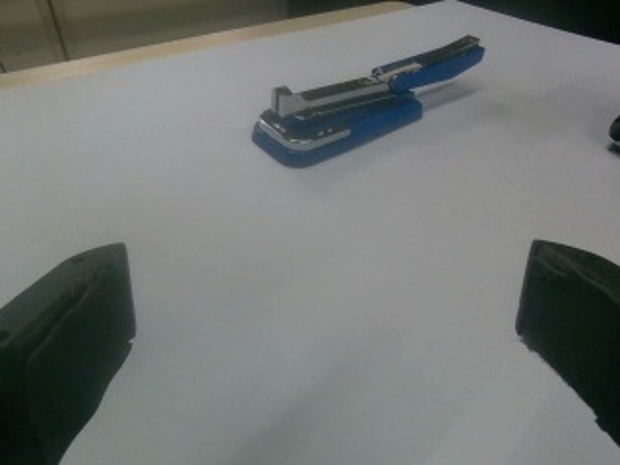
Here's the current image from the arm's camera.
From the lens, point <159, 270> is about 20.3 centimeters away.
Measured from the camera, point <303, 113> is 27.7 centimeters away.
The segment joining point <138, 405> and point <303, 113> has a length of 19.9 centimeters.
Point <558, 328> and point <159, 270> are 17.1 centimeters apart.
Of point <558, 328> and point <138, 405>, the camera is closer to point <558, 328>.
